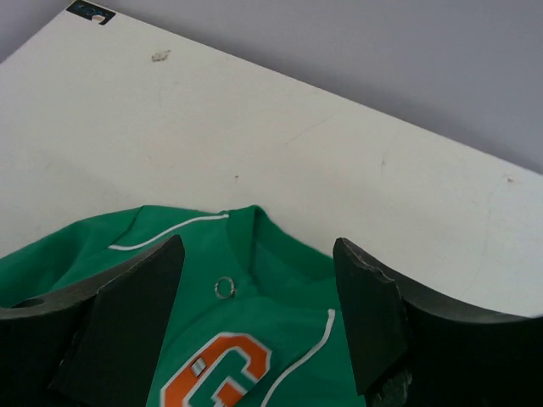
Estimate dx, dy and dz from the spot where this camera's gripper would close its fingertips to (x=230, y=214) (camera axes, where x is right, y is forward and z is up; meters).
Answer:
(-0.040, 0.224, 0.009)

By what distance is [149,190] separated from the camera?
0.42 meters

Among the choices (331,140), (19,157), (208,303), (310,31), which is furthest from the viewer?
(19,157)

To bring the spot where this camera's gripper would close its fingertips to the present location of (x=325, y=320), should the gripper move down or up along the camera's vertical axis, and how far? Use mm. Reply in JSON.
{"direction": "down", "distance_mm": 87}

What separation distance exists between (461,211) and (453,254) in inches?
2.01

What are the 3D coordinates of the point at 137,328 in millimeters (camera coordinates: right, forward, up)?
(-40, 100, -36)

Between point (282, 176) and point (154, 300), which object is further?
point (282, 176)

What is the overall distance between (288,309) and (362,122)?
0.819ft

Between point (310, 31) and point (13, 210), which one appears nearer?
point (310, 31)

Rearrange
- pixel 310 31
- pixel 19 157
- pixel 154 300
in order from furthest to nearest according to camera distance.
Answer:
pixel 19 157 > pixel 310 31 > pixel 154 300

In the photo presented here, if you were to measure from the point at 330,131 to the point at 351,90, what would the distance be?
2.25 inches

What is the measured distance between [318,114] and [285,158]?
0.08 metres

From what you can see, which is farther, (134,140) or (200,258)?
(134,140)

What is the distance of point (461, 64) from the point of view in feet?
0.98

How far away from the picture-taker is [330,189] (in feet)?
1.27

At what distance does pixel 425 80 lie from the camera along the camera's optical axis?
0.34m

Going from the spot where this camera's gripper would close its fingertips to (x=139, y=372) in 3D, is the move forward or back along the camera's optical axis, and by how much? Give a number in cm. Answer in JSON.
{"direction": "back", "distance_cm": 4.8}

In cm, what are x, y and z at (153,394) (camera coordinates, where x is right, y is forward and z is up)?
(-9.9, 27.8, -15.7)

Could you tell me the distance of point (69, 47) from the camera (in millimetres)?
560

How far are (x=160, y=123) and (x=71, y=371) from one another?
0.44 metres

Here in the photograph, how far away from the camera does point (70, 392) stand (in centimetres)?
7.0

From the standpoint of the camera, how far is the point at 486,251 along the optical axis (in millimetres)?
335

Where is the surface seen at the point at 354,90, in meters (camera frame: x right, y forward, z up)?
(0.102, 0.409, 0.146)

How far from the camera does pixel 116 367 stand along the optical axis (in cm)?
8.7

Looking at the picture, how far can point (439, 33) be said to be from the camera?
0.944ft

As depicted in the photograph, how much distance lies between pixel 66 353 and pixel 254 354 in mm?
245

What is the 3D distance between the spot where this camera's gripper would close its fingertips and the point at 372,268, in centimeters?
6.0
